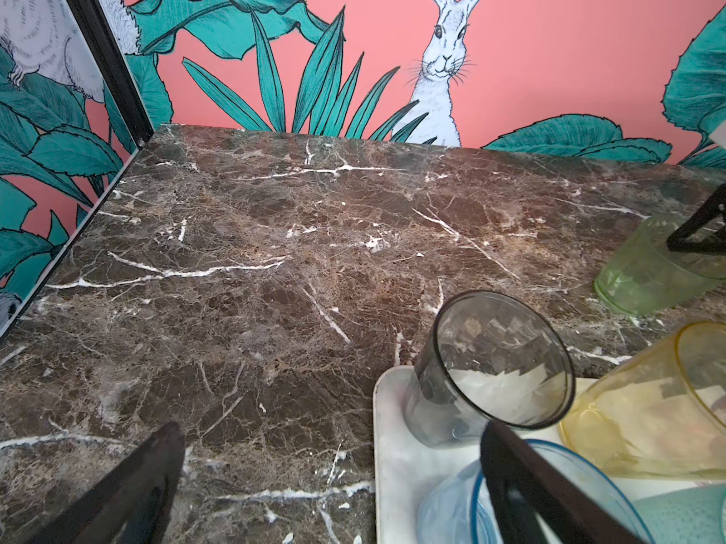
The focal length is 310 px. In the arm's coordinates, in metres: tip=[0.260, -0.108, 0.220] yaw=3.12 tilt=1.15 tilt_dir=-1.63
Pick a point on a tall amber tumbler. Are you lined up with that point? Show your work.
Tall amber tumbler: at (675, 416)
Spot straight below the gripper: (309, 497)
Gap right in the picture: about 0.223 m
Gap up in the picture: about 0.028 m
Picture right, in the arm's axes = (cos(yaw), sin(yaw)) = (cos(3.12), sin(3.12)) = (-1.000, 0.022)
Picture up, in the arm's axes = (-sin(yaw), cos(yaw)) = (-0.022, -1.000)
Move = gap right * picture right + gap up * picture up = 0.223 * (-1.000, 0.022) + 0.028 * (-0.022, -1.000) = (-0.224, -0.023) m
Target = tip + move = (0.260, -0.108) + (-0.224, -0.023) = (0.036, -0.131) m
Length of the move = sqrt((-0.224)^2 + (-0.023)^2) = 0.225 m
Lined up (within 0.02 m)? 0.225 >= 0.02, so no
